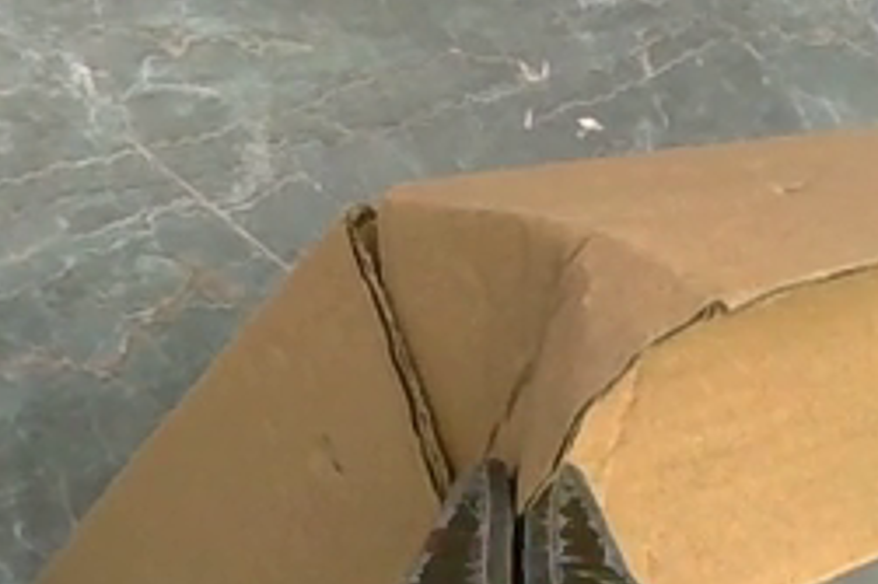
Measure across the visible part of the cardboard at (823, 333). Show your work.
Physical size ≈ 6.1 cm
Opposite edges: (786, 143), (869, 561)
Size in the image = sqrt((869 - 786)^2 + (561 - 143)^2) = 426 px
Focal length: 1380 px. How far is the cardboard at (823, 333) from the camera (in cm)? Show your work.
Distance = focal length * physical size / size in the image = 1380 * 6.1 / 426 = 19.8 cm
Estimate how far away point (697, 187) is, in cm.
16.7
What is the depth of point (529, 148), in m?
0.425
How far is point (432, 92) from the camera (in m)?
0.414
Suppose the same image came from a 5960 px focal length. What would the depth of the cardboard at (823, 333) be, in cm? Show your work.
Distance = focal length * physical size / size in the image = 5960 * 6.1 / 426 = 85.3 cm
